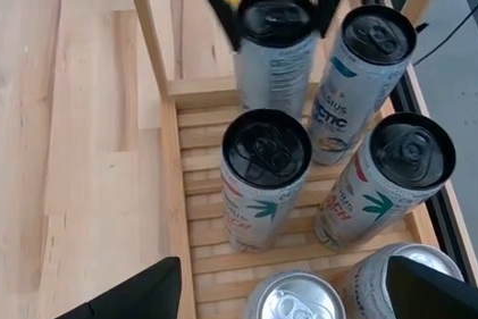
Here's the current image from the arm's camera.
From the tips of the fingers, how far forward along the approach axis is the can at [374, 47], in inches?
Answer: The can at [374, 47] is 7.4 in ahead.
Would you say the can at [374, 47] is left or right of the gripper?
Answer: Should be right.
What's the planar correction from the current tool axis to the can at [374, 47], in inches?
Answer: Move the gripper 2.9 in right and 2.8 in up.
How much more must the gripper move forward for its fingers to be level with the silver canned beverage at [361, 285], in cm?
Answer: 12.4 cm in the pointing direction.
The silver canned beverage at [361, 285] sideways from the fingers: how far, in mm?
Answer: 64 mm right, approximately.
